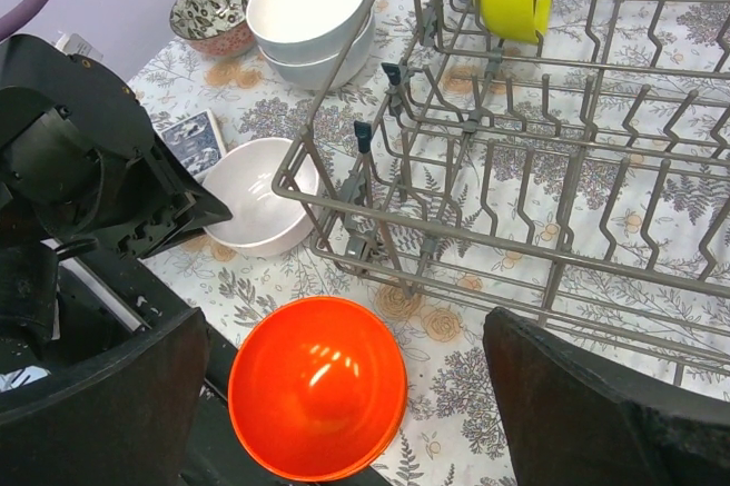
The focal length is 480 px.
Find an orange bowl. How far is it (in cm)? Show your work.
Position in the image: (317, 383)
Opposite edges: (317, 296), (317, 480)
Apparent size = 480 - 296 = 184 px
Physical size ≈ 11.2 cm
Distance = focal length * physical size / apparent size = 480 * 11.2 / 184 = 29.2 cm
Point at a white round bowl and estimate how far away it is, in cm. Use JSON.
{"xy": [305, 20], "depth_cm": 48.1}
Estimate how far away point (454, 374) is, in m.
0.35
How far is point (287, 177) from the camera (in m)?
0.27
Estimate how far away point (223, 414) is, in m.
0.39
